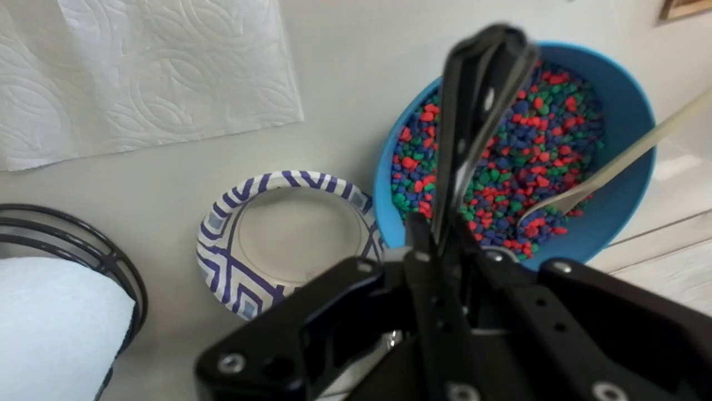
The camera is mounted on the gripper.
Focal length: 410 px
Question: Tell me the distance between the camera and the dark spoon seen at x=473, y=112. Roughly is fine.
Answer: 13 centimeters

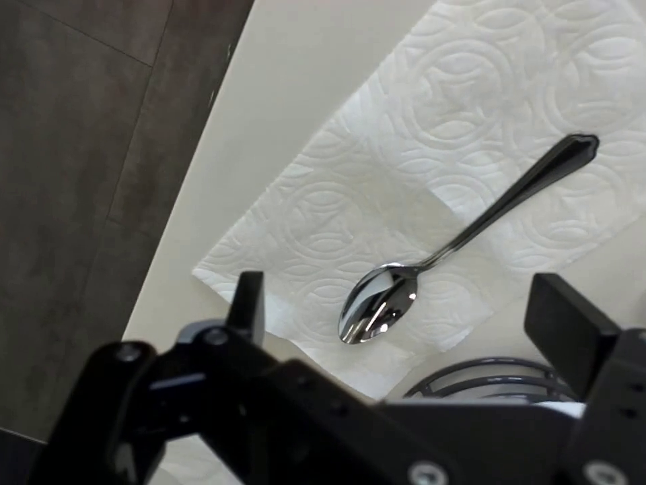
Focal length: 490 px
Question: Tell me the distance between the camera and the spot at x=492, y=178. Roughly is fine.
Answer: 29 centimeters

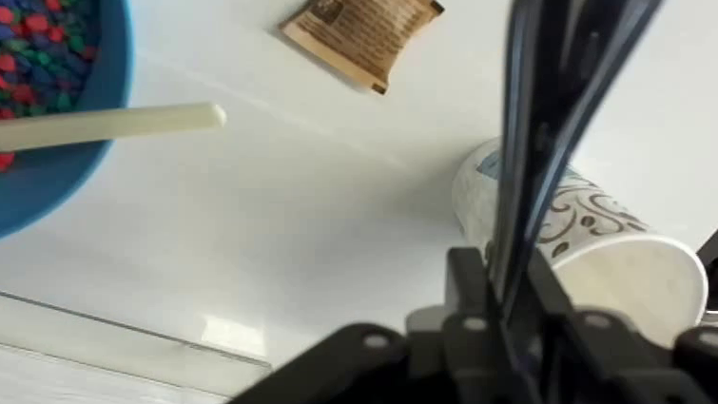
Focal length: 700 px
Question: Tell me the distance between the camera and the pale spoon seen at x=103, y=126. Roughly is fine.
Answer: 24 centimeters

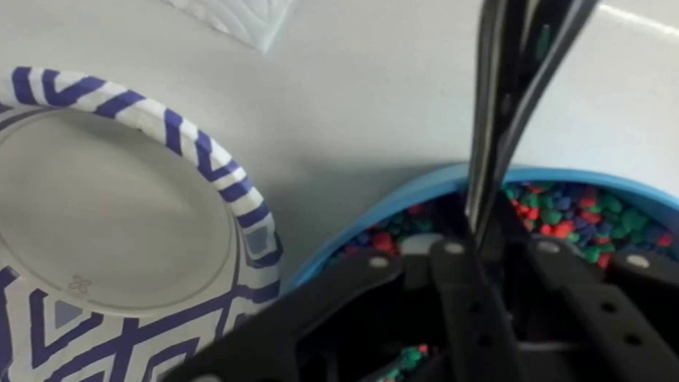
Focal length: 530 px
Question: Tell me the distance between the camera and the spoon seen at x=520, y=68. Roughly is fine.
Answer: 12 centimeters

